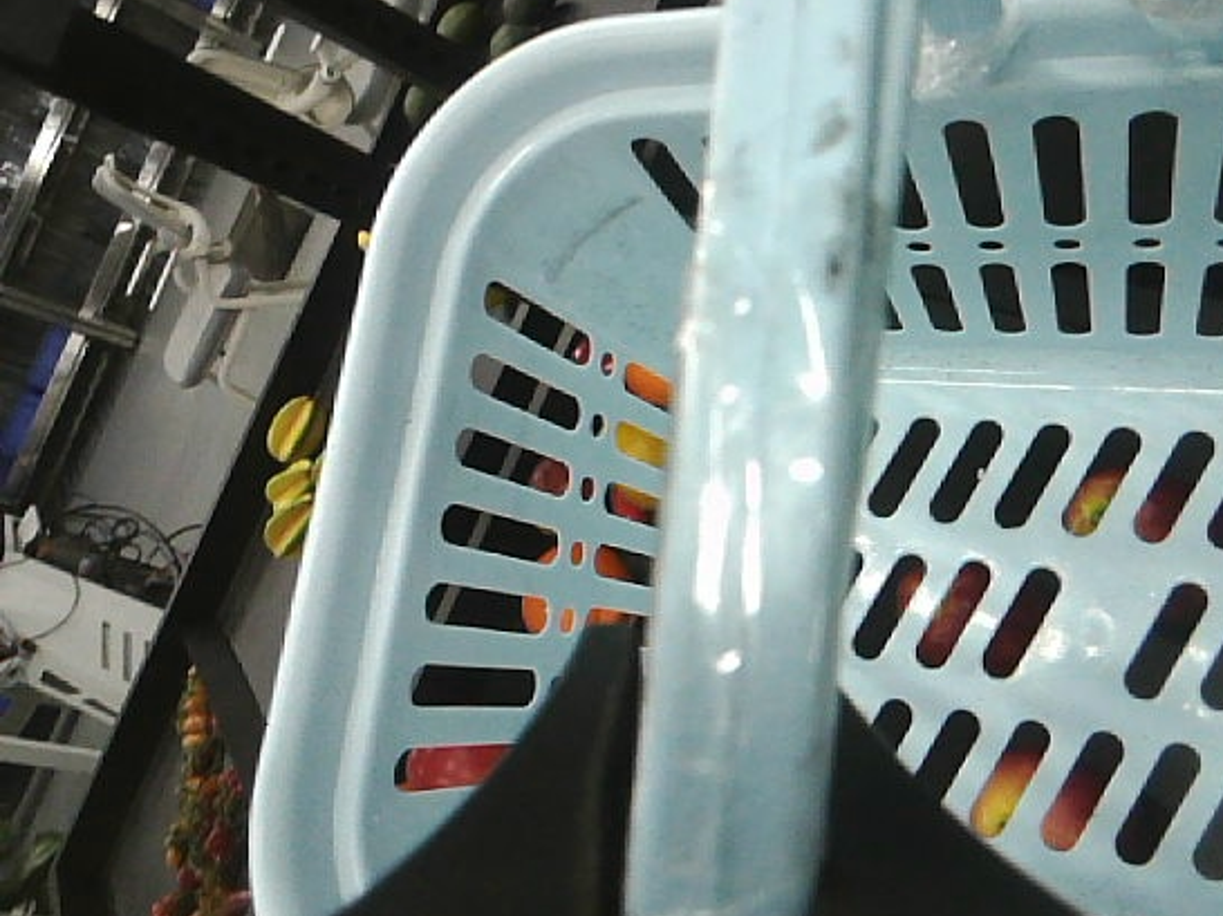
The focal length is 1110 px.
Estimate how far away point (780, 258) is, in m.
0.09
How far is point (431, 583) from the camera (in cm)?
23.3
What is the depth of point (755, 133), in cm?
9.3
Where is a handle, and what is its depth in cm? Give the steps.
Position in the image: (776, 375)
Edges: (673, 452), (862, 475)
Size in the image = sqrt((862 - 673)**2 + (475 - 452)**2) = 190 px
Real size ~ 1.5 cm
Distance from the camera = focal length * real size / size in the image = 1110 * 1.5 / 190 = 8.8 cm
